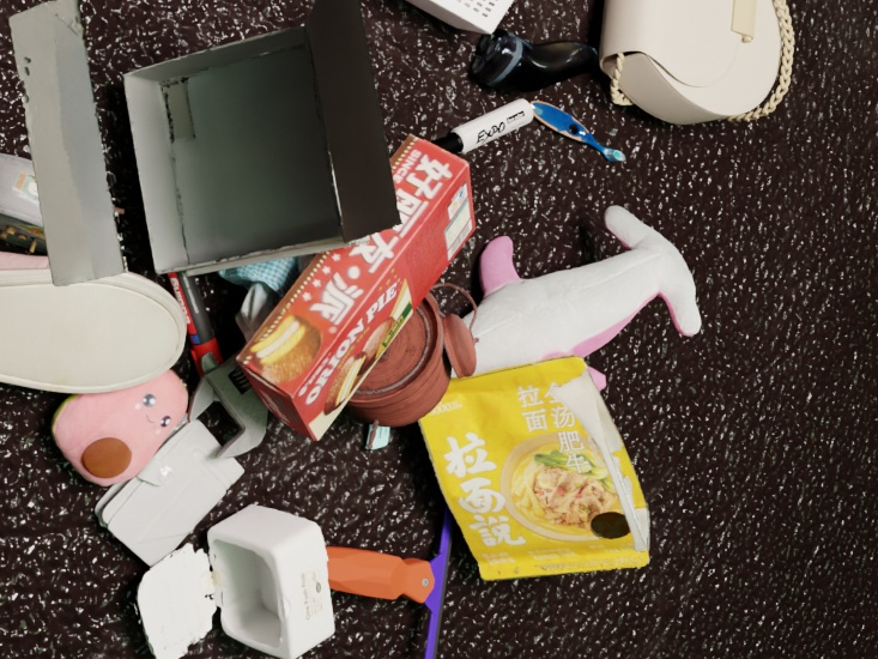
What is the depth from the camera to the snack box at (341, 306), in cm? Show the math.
Opposite edges: (460, 156), (270, 409)
Real size across the view ≈ 25.5 cm
Size in pixels = √((460 - 270)² + (409 - 156)²) = 316 px
Focal length ≈ 1100 px
Distance from the camera = focal length · real size / size in pixels = 1100 · 25.5 / 316 = 88.8 cm
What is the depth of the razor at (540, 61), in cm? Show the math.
Opposite edges: (474, 52), (592, 70)
Real size across the view ≈ 11.5 cm
Size in pixels = √((592 - 474)² + (70 - 52)²) = 119 px
Distance from the camera = focal length · real size / size in pixels = 1100 · 11.5 / 119 = 106.3 cm
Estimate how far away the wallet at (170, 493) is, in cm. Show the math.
Opposite edges: (116, 539), (219, 444)
Real size across the view ≈ 11.7 cm
Size in pixels = √((219 - 116)² + (539 - 444)²) = 140 px
Distance from the camera = focal length · real size / size in pixels = 1100 · 11.7 / 140 = 91.9 cm
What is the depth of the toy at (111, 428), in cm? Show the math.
Opposite edges: (52, 437), (188, 402)
Real size across the view ≈ 11.2 cm
Size in pixels = √((188 - 52)² + (437 - 402)²) = 140 px
Distance from the camera = focal length · real size / size in pixels = 1100 · 11.2 / 140 = 88.0 cm
